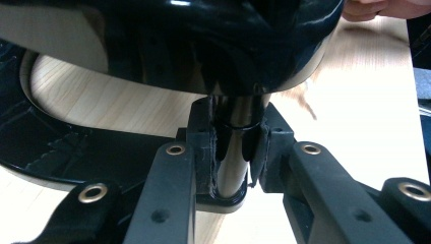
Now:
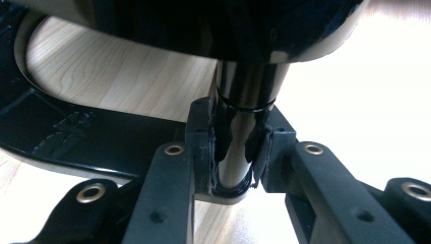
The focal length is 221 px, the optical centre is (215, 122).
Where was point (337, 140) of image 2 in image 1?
hidden
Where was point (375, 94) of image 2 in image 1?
[321, 109]
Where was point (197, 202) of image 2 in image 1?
hidden
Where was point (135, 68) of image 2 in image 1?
[98, 90]
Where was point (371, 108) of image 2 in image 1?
[316, 122]
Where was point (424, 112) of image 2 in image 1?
[364, 125]
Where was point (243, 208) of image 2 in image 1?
hidden
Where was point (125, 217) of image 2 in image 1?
on the gripper
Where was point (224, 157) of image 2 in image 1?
on the gripper
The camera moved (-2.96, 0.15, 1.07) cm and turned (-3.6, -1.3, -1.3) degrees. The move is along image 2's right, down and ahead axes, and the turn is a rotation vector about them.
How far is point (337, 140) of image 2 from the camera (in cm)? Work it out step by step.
Same point in image 1: hidden, so can't triangulate
Depth ≈ 14.0 cm
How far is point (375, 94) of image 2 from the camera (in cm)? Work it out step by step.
Same point in image 1: (321, 109)
Lens distortion: small
With the camera's turn undone = (321, 109) rotated by (3.6, 1.3, 1.3) degrees = (328, 97)
Disparity in x = 328 - 375 = -47 px
Pixels from centre = 328 - 215 = 113 px
Depth = (focal length · move right - pixels from centre · move ahead) / disparity = (221 · (-2.96) - 113 · 1.07) / (-47) = (-654.16 - 120.91) / (-47) = -775.07 / (-47) = 16.5 cm
